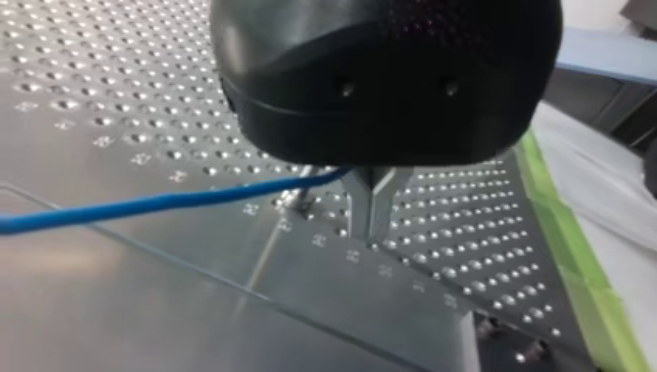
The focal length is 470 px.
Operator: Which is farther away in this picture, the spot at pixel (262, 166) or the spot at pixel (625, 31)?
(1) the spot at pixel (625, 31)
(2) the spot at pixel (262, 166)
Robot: (1) the spot at pixel (625, 31)
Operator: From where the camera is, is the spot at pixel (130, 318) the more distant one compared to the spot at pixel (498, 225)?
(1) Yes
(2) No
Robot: (2) No
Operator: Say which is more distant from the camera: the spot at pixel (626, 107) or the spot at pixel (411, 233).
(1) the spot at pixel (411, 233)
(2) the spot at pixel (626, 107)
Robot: (2) the spot at pixel (626, 107)
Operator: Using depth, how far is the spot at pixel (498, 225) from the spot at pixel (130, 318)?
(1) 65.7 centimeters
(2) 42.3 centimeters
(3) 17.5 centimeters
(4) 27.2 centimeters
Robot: (4) 27.2 centimeters
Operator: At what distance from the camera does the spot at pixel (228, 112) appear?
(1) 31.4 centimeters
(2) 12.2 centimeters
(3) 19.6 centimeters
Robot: (1) 31.4 centimeters
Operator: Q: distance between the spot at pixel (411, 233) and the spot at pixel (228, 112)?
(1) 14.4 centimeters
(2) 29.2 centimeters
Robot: (1) 14.4 centimeters
